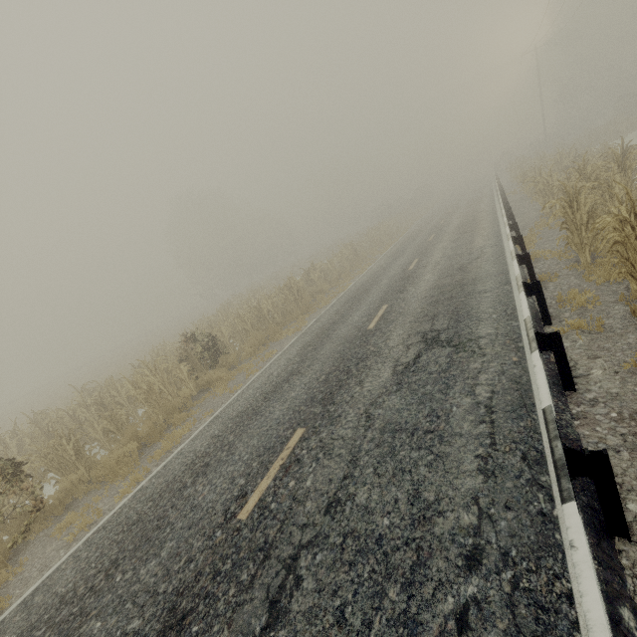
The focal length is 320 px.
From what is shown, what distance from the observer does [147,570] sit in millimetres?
4148

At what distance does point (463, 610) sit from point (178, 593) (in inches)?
120

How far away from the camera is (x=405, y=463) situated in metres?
3.98

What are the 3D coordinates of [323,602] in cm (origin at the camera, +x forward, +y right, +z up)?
(288, 5, -257)

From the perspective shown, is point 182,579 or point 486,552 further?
point 182,579

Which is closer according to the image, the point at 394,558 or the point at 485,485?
the point at 394,558

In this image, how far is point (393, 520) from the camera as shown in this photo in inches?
132

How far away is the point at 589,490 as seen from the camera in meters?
2.95

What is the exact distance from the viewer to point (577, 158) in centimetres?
1673

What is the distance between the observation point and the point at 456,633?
233 centimetres

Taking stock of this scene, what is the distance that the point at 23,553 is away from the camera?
21.2 feet

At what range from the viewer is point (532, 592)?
2385mm

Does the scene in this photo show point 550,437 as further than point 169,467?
No

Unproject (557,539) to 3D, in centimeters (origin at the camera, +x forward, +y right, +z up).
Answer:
(263, 198, -183)

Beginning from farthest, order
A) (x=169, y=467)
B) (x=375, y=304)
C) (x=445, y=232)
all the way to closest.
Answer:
1. (x=445, y=232)
2. (x=375, y=304)
3. (x=169, y=467)

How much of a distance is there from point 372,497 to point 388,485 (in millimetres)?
235

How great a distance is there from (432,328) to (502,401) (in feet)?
10.1

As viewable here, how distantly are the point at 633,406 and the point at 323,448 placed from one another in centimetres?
386

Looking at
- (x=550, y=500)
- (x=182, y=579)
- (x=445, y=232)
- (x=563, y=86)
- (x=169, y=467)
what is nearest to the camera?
(x=550, y=500)

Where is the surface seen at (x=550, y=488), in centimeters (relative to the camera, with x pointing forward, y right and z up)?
(303, 221, -162)
